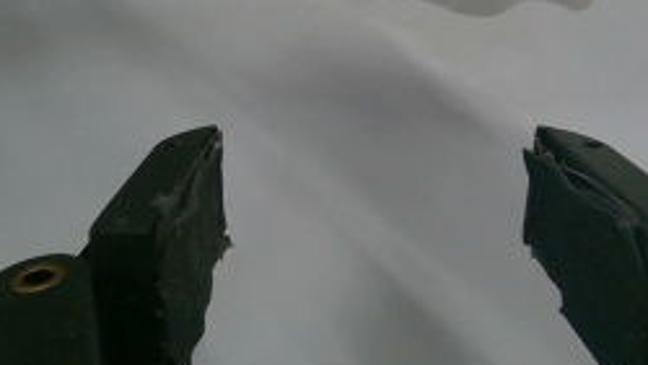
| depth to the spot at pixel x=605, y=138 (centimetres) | 17.3 |
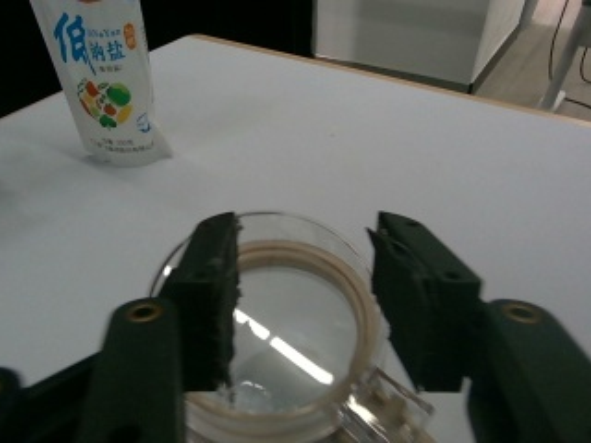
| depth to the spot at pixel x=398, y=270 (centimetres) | 8.6 |
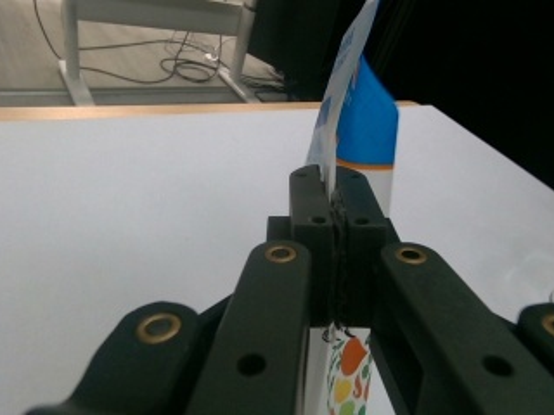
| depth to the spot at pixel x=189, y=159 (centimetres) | 32.7 |
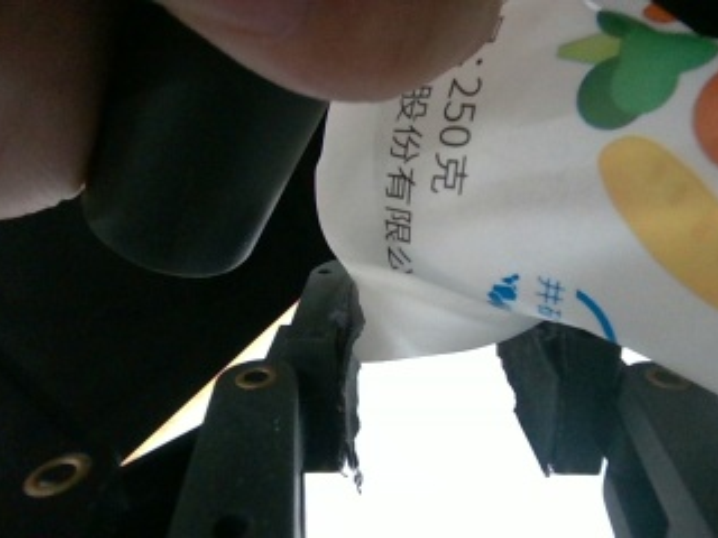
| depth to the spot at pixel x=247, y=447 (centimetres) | 6.1 |
